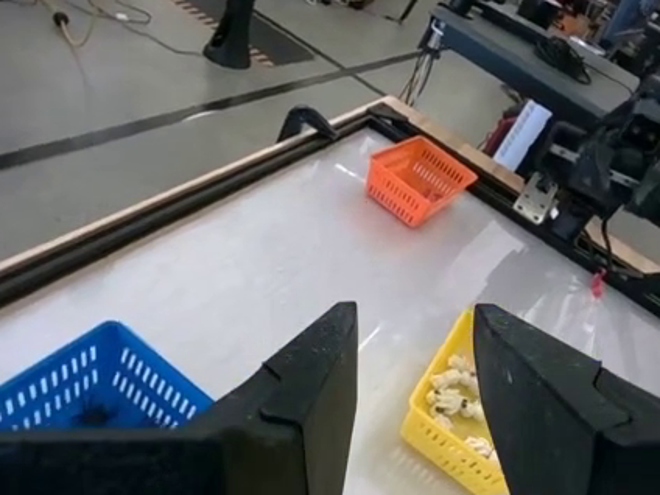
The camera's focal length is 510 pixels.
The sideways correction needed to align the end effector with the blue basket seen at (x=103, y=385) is 8 in left.
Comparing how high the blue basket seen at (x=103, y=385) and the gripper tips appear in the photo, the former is lower.
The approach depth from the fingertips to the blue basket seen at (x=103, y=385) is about 8 in.
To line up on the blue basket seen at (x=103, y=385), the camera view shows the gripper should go down.
